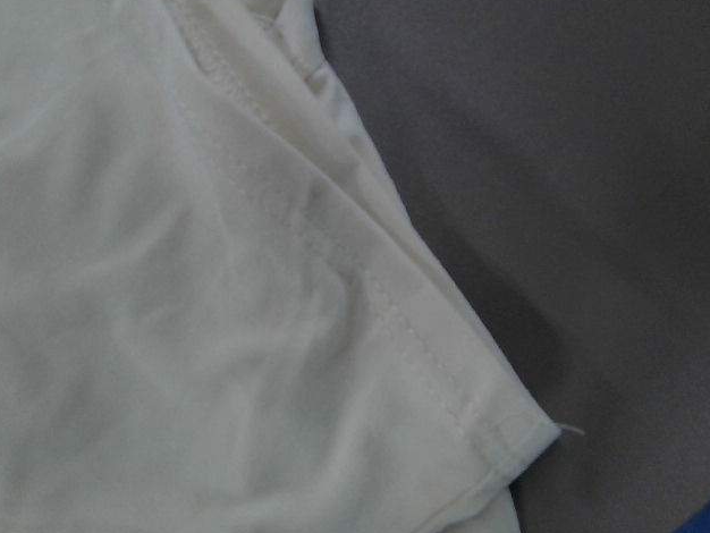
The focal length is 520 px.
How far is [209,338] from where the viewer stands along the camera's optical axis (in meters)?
0.15

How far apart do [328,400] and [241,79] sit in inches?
3.66

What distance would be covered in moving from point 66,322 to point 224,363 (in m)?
0.05

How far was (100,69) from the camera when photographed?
0.15m

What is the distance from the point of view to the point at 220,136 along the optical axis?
0.483 feet

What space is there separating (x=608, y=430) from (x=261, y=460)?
0.323ft

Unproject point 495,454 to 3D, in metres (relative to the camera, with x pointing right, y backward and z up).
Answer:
(0.038, -0.143, -0.051)

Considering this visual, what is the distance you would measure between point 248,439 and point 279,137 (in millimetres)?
86

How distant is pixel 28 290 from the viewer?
0.15m

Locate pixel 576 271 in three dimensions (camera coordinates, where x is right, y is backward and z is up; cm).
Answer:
(6.2, -14.6, -0.1)

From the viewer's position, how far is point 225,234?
14.8 cm

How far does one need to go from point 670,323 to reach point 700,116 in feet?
0.19

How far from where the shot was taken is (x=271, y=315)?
0.485 feet

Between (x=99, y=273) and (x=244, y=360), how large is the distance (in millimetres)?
49

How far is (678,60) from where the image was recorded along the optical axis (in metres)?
0.14

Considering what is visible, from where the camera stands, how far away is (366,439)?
0.15m

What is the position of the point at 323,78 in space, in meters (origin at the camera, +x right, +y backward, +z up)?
(-0.009, -0.145, 0.052)

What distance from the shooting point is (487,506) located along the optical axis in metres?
0.15
